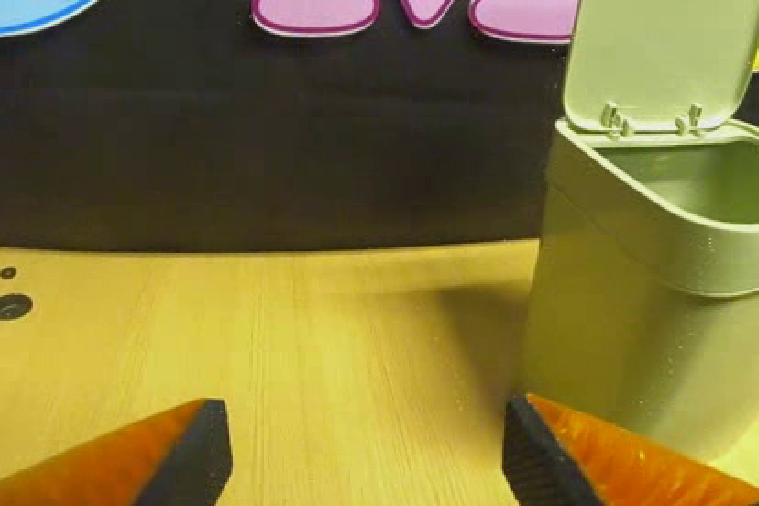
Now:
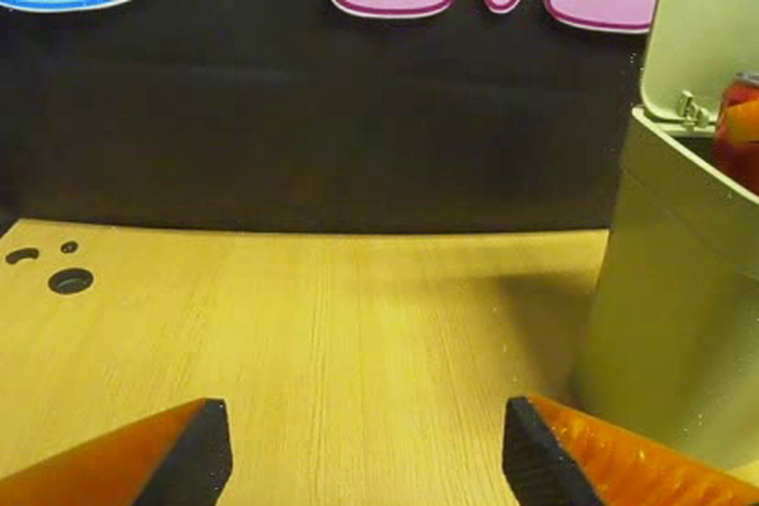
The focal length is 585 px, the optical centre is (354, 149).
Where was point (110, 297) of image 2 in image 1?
[51, 321]
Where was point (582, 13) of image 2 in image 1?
[506, 26]
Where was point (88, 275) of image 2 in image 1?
[28, 300]
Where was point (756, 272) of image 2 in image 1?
[681, 283]
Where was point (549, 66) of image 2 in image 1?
[473, 80]
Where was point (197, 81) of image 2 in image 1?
[123, 104]
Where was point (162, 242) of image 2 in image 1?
[98, 265]
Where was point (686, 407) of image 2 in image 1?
[625, 415]
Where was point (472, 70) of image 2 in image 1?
[395, 86]
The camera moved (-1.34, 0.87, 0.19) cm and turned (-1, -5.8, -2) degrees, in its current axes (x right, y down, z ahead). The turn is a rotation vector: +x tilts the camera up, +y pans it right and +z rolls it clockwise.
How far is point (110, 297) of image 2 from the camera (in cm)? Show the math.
In image 1: (51, 321)
Lens distortion: too large to triangulate
Estimated depth ≈ 56.6 cm
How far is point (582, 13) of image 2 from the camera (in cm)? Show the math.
In image 1: (506, 26)
Lens distortion: too large to triangulate
Estimated depth ≈ 52.3 cm
